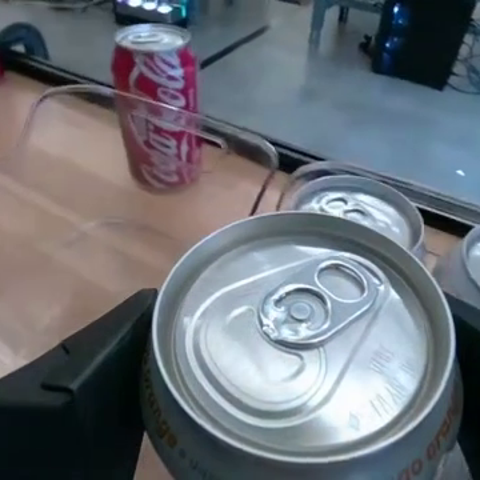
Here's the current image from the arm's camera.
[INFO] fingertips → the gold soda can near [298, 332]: 3 cm
